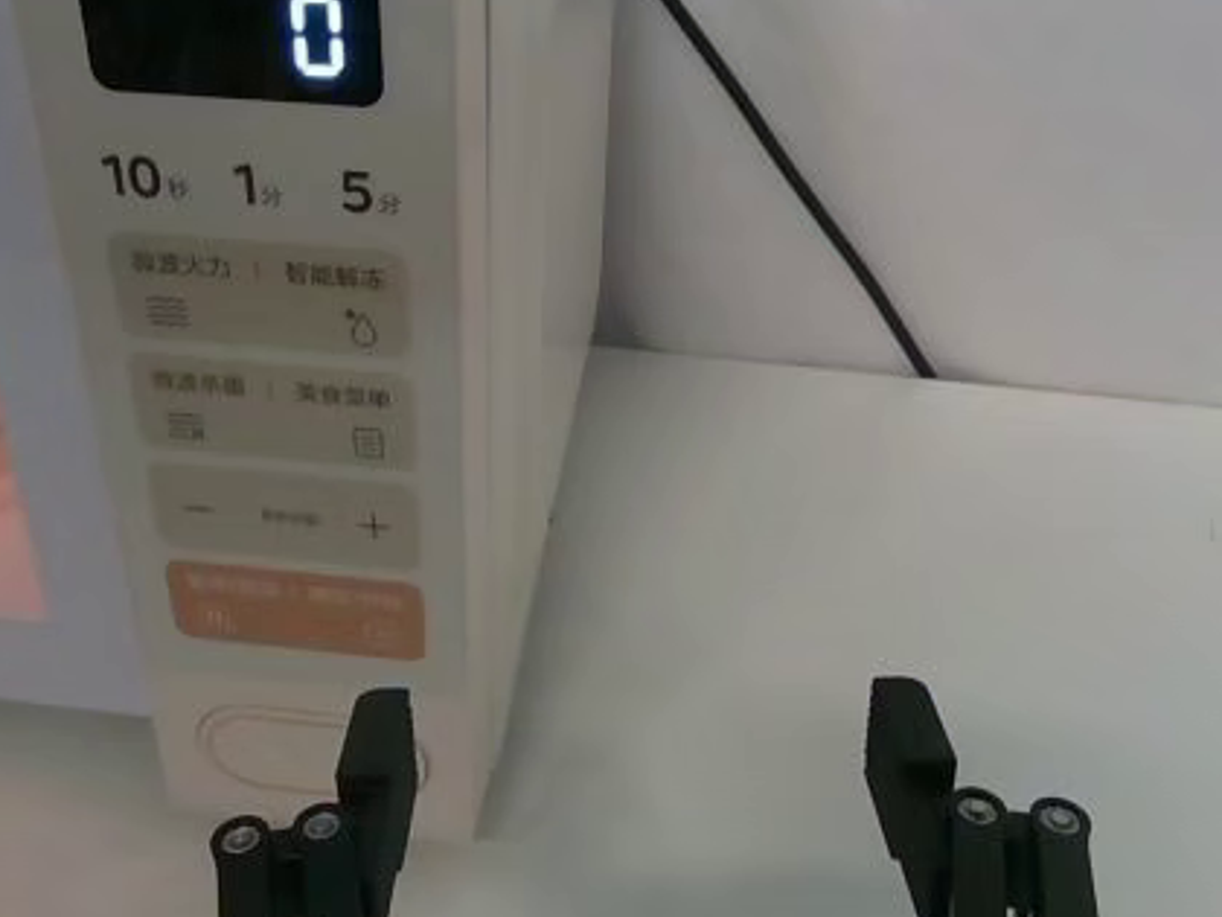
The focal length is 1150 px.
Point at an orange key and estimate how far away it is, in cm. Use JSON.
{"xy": [295, 606], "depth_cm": 25.5}
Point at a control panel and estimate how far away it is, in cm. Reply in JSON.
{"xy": [283, 248], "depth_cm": 21.3}
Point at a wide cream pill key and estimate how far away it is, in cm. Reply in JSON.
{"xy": [283, 752], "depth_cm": 27.9}
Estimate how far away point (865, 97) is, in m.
0.476
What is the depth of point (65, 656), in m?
0.273
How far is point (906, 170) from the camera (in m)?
0.490
